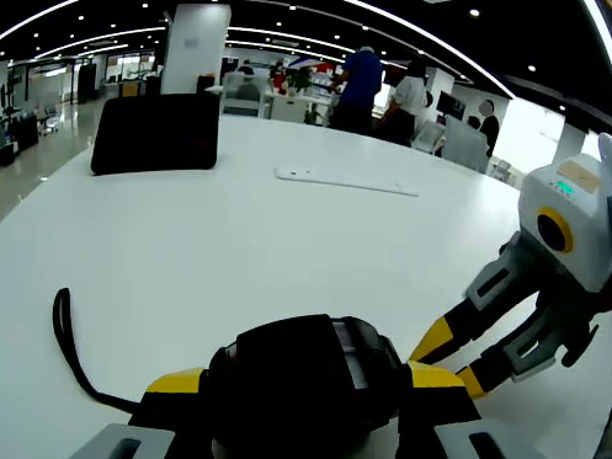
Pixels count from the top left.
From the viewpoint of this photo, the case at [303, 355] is 7.4 centimetres away.
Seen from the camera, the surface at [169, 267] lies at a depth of 20.7 centimetres.
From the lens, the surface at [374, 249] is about 30.0 centimetres away.
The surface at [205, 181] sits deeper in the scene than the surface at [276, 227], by 6.8 centimetres.
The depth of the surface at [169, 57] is 403.4 centimetres.
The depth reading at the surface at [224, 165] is 43.4 centimetres.
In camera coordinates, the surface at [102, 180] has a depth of 31.6 centimetres.
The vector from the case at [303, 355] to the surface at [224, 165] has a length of 41.6 centimetres.
